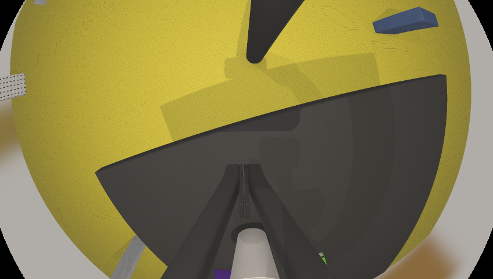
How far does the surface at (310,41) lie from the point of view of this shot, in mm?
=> Maybe 755mm.
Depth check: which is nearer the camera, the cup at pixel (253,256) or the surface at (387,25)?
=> The cup at pixel (253,256) is closest.
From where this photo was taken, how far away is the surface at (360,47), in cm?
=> 75.1cm from the camera.
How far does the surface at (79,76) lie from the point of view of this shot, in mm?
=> Around 738mm.
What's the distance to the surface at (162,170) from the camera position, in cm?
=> The camera is 24.1cm from the surface at (162,170).
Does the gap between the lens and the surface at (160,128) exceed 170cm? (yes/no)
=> No
